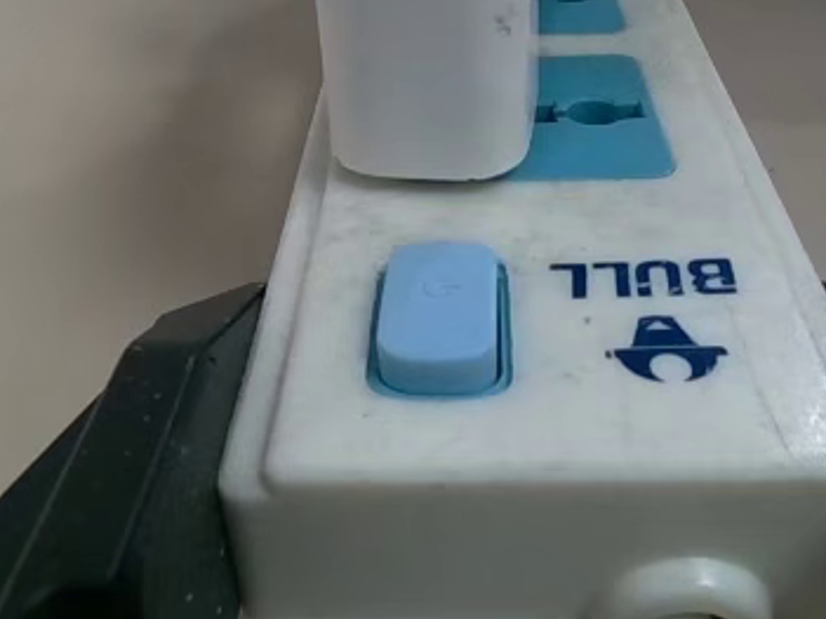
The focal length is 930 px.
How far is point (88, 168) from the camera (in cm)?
17.8
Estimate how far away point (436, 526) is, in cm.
7.7
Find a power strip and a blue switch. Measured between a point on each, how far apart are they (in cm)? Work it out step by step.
Power strip: at (575, 389), depth ~ 8.2 cm
Blue switch: at (438, 321), depth ~ 8.4 cm
Difference in the image plane ~ 1.3 cm
Depth difference = 8.4 - 8.2 = 0.2 cm
Total distance = sqrt(difference in the image plane**2 + depth difference**2) = sqrt(1.3**2 + 0.2**2) = 1.3 cm
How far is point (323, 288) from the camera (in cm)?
9.3
